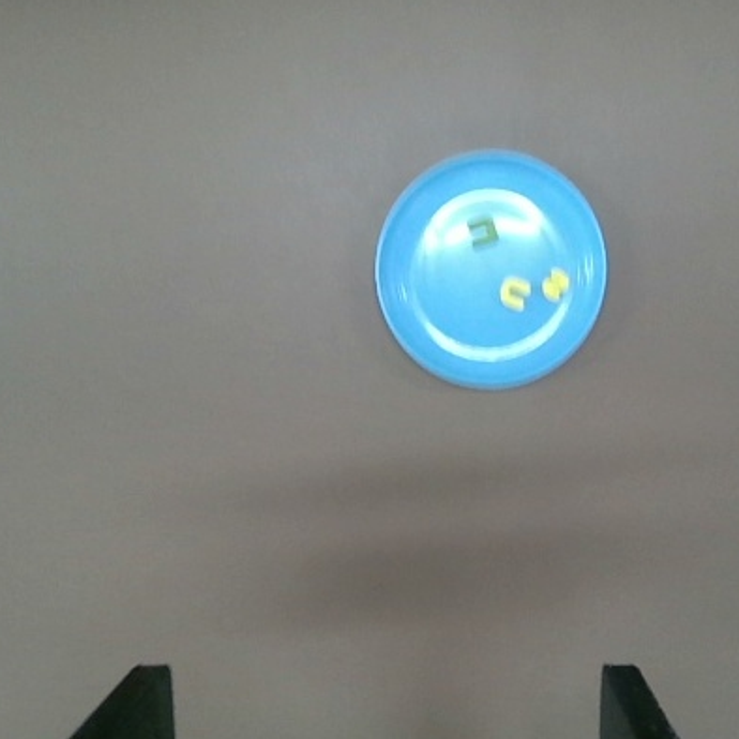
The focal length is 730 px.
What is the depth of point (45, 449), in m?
0.674
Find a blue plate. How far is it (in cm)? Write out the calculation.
Location: (402, 302)
Edge pixels: (491, 152), (491, 389)
Span in the image = 389 - 152 = 237 px
True span ~ 20.0 cm
Depth = focal length * true span / span in the image = 730 * 20.0 / 237 = 61.6 cm
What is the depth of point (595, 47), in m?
0.615
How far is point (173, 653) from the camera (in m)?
0.705
